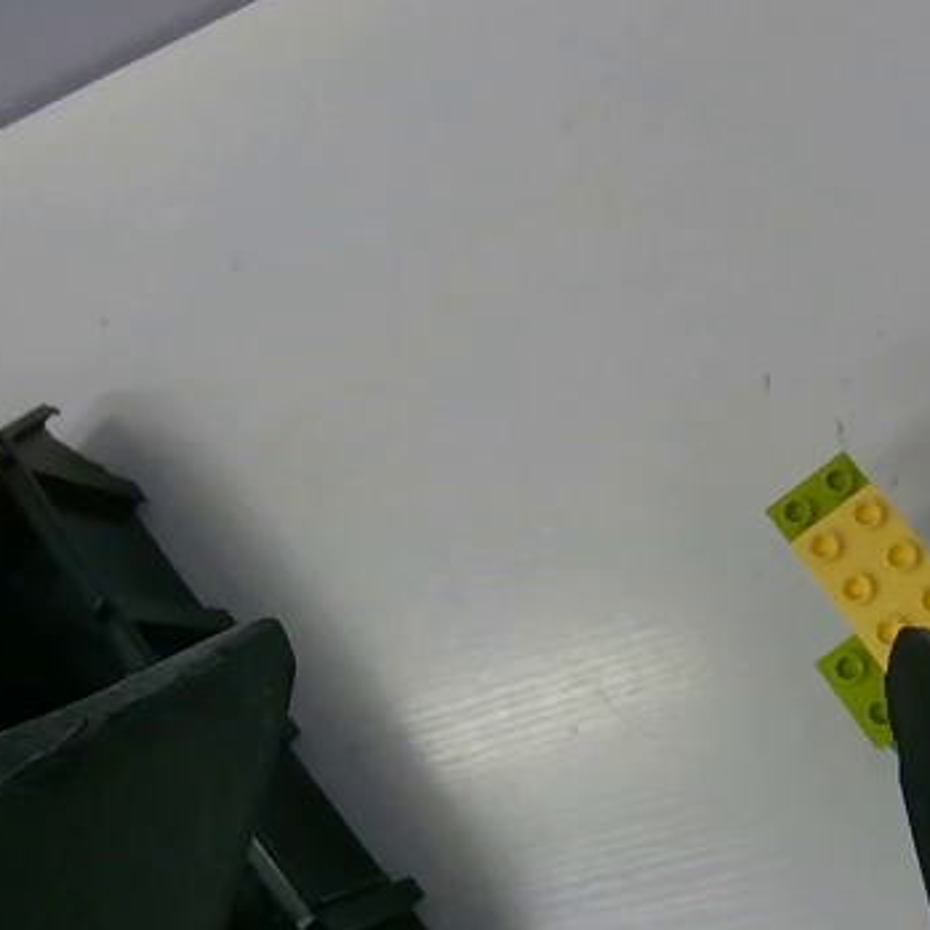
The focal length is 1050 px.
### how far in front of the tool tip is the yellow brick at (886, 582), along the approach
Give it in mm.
roughly 103mm

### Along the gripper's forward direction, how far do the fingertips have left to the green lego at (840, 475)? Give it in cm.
roughly 14.2cm

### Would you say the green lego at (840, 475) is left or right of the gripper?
right

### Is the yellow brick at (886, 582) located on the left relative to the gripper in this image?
no

